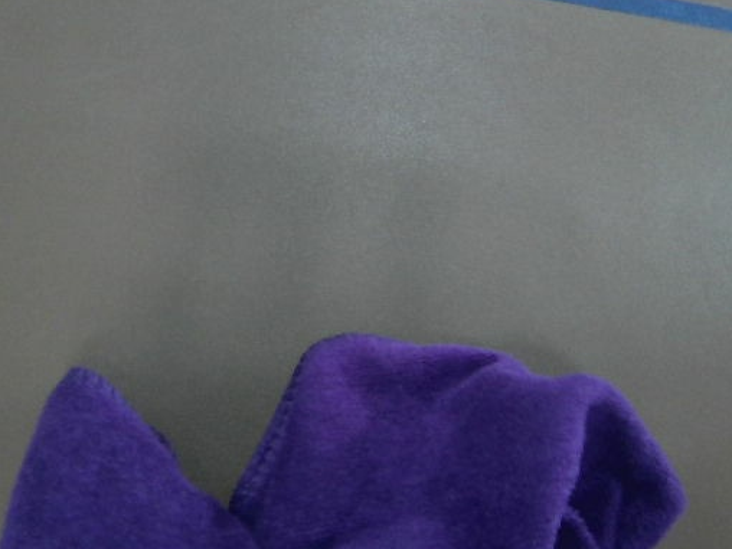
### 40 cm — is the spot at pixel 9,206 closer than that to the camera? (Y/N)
Y

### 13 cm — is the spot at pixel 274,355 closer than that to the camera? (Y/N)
N

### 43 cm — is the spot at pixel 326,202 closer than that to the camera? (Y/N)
Y

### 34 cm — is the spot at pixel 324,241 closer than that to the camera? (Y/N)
Y

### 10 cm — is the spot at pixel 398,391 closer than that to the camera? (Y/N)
N

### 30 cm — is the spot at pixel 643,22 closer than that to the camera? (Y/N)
Y

